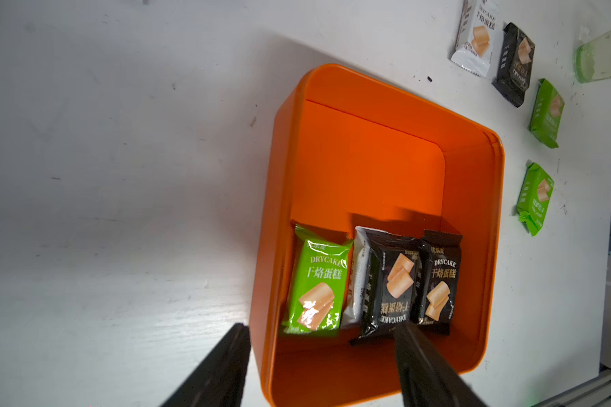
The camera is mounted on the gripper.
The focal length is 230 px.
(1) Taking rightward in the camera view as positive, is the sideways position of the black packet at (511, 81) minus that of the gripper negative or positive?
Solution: positive
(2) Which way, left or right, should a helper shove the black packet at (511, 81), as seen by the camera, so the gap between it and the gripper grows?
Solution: right
